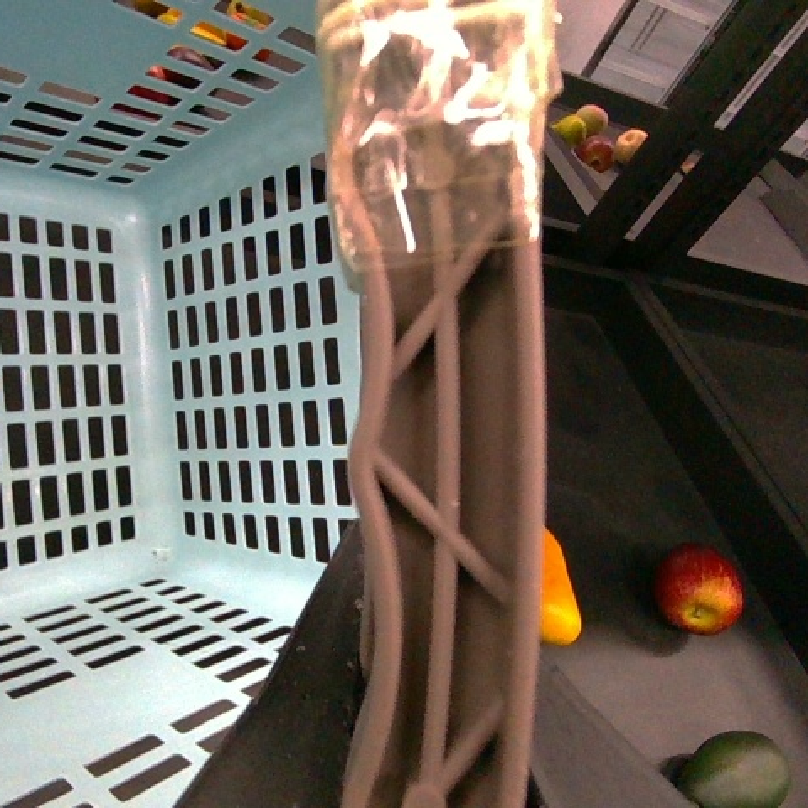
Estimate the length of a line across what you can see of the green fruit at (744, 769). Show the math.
True size ~ 8.2 cm
Endpoints: (682, 769), (788, 769)
Size in pixels = 788 - 682 = 106 px
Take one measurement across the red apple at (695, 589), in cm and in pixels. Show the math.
True size ~ 8.1 cm
Endpoints: (655, 589), (741, 589)
Size in pixels = 741 - 655 = 86 px
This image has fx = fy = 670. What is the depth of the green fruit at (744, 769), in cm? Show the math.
Depth = focal length * true size / size in pixels = 670 * 8.2 / 106 = 51.8 cm
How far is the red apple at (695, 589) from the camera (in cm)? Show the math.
Depth = focal length * true size / size in pixels = 670 * 8.1 / 86 = 63.1 cm
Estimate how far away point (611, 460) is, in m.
0.810
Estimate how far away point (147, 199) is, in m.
0.335
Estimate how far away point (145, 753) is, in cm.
21.8
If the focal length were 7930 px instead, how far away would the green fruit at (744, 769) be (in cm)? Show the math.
Depth = focal length * true size / size in pixels = 7930 * 8.2 / 106 = 613.5 cm
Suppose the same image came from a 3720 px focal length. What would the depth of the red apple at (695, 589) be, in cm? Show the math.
Depth = focal length * true size / size in pixels = 3720 * 8.1 / 86 = 350.4 cm
